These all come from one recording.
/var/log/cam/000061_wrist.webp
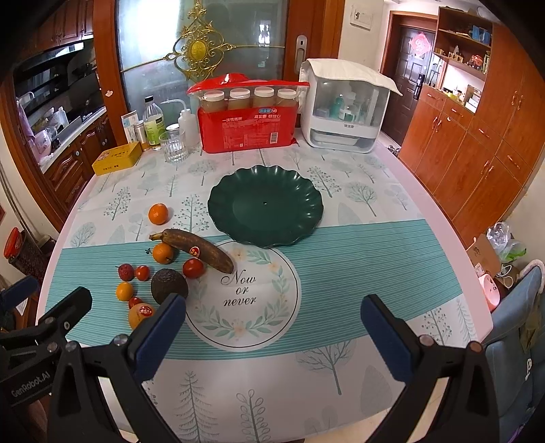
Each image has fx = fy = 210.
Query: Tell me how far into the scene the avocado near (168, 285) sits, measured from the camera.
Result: The camera is 10.9 inches from the avocado near (168, 285).
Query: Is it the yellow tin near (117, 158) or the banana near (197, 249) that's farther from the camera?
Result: The yellow tin lies farther out.
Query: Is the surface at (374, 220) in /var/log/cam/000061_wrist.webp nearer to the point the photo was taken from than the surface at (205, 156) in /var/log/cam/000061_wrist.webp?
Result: Yes
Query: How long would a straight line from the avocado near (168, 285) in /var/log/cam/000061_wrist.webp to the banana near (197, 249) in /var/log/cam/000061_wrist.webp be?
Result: They're about 3.3 inches apart.
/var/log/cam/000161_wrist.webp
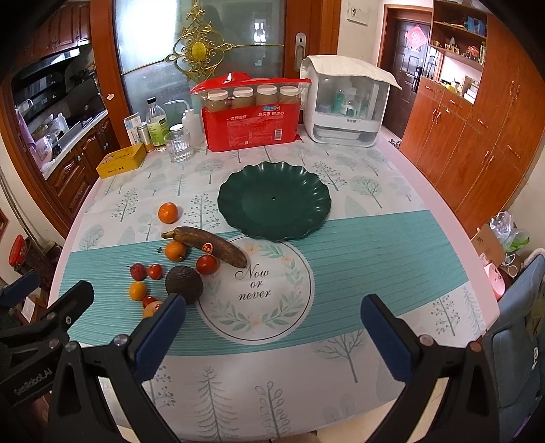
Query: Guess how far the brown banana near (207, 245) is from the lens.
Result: About 13.7 inches from the camera.
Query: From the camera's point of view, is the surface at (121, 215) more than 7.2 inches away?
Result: Yes
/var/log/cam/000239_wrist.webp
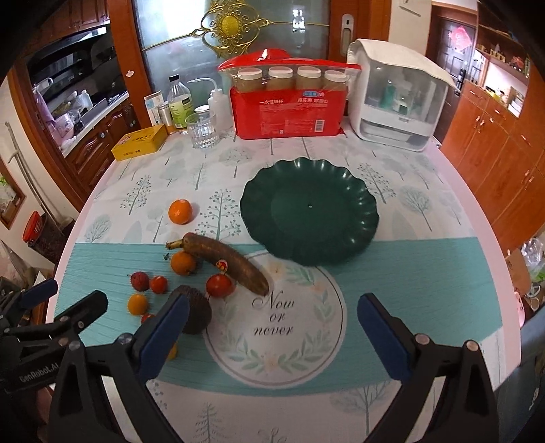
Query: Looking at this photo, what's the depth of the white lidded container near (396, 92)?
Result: Estimated at 14.7 inches.
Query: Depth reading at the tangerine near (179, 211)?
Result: The camera is 13.3 inches from the tangerine near (179, 211).
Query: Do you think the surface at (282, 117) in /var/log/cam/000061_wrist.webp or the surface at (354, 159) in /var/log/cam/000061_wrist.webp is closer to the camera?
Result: The surface at (282, 117) in /var/log/cam/000061_wrist.webp, it seems.
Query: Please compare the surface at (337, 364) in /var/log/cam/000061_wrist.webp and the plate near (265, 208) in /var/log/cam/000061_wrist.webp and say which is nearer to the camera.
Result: The surface at (337, 364) in /var/log/cam/000061_wrist.webp, I think.
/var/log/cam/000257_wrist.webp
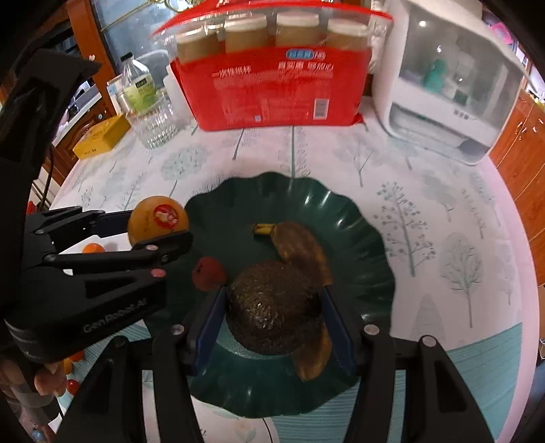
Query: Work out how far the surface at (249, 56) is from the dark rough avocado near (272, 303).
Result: Just about 10.9 inches.
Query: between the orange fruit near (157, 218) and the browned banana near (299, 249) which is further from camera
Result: Looks like the browned banana.
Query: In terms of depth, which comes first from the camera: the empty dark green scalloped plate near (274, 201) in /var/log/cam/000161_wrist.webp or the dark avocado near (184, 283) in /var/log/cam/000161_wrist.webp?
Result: Pretty sure it's the dark avocado.
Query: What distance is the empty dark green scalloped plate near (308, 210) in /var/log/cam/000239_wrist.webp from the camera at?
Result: The depth is 14.2 inches.
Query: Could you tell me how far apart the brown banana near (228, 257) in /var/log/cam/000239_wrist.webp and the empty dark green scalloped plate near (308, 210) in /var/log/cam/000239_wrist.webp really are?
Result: It's about 6.4 inches.
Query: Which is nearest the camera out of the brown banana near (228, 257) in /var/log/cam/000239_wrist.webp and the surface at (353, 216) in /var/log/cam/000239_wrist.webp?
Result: Pretty sure it's the brown banana near (228, 257) in /var/log/cam/000239_wrist.webp.
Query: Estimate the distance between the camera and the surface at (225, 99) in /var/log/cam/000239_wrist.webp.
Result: 19.2 inches or so.
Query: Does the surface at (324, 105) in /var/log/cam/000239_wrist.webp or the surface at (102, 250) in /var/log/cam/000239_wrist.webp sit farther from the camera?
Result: the surface at (324, 105) in /var/log/cam/000239_wrist.webp
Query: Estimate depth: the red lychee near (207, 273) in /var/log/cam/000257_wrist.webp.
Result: About 6.9 inches.
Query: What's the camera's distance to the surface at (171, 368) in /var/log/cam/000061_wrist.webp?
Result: Close to 9.4 inches.
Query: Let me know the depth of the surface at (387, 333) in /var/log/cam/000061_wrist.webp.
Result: The depth is 3.0 inches.
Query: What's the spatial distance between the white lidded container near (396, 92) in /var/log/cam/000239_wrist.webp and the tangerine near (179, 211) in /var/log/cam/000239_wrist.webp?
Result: About 23.0 inches apart.
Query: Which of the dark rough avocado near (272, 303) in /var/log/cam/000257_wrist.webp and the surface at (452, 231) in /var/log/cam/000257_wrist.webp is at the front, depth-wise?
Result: The dark rough avocado near (272, 303) in /var/log/cam/000257_wrist.webp, it seems.
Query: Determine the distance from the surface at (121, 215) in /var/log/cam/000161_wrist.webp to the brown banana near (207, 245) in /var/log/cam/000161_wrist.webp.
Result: It comes to 11.7 inches.
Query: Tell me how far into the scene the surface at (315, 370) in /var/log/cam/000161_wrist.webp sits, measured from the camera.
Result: 10.0 inches or so.
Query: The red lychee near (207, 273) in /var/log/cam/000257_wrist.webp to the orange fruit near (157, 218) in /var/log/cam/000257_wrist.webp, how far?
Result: approx 2.7 inches
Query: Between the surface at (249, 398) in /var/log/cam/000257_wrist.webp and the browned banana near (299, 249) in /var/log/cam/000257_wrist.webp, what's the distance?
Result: It comes to 5.4 inches.
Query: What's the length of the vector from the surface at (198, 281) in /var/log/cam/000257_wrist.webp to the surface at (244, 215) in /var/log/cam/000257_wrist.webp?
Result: Straight line: 3.5 inches.
